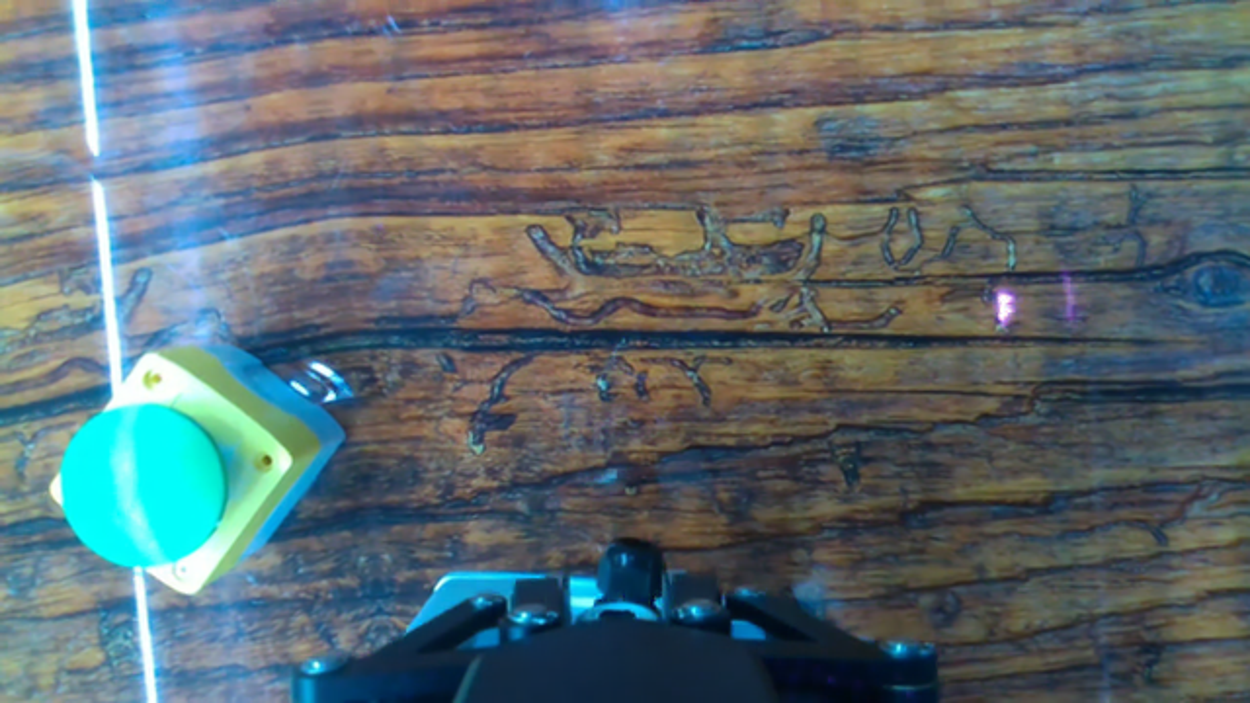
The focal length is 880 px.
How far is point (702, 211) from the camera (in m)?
0.397
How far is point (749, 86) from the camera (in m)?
0.394
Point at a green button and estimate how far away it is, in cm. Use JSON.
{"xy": [141, 465], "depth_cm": 31.6}
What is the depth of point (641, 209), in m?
0.398
